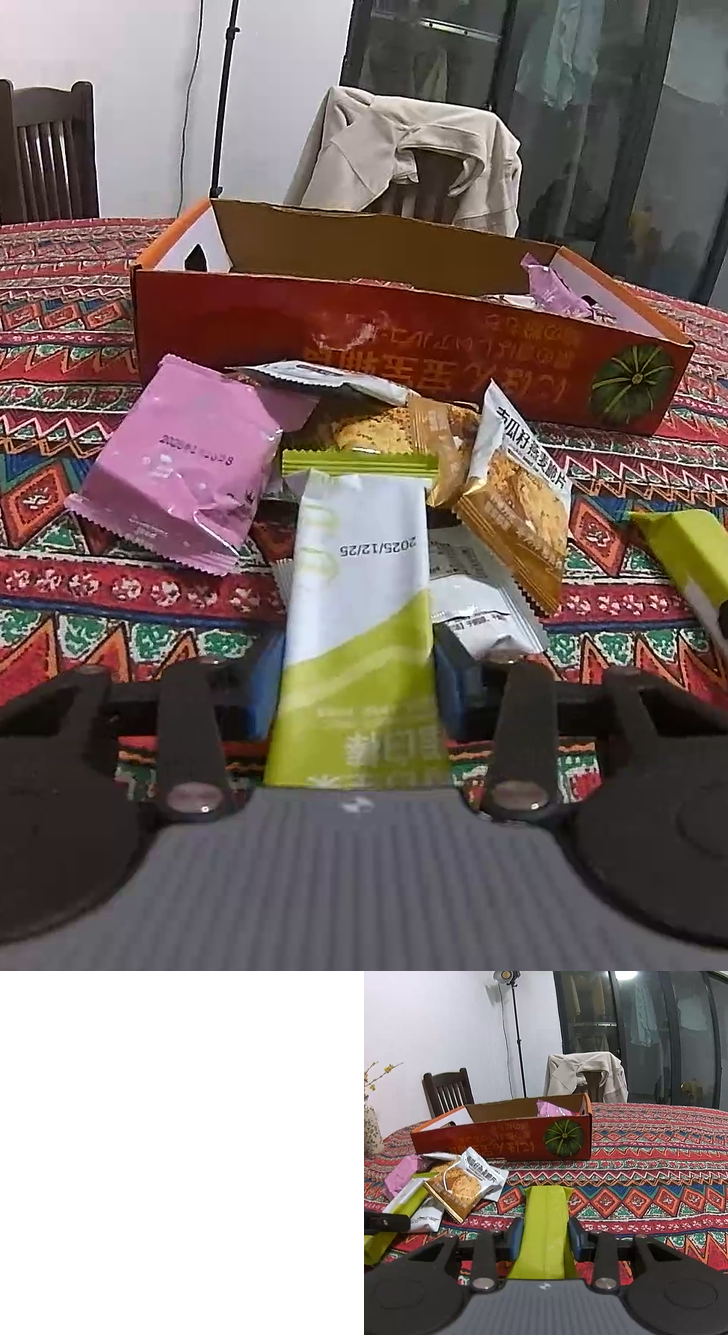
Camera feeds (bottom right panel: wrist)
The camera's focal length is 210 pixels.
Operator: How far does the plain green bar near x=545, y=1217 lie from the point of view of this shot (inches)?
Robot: about 5.1 in
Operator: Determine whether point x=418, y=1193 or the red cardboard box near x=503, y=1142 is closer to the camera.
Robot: point x=418, y=1193
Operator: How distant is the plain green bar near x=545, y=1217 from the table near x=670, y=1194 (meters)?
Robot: about 0.163 m
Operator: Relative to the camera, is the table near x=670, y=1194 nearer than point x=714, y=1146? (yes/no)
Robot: yes
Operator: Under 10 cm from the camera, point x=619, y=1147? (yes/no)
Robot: no
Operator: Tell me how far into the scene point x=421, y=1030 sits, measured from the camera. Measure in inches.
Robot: about 31.5 in
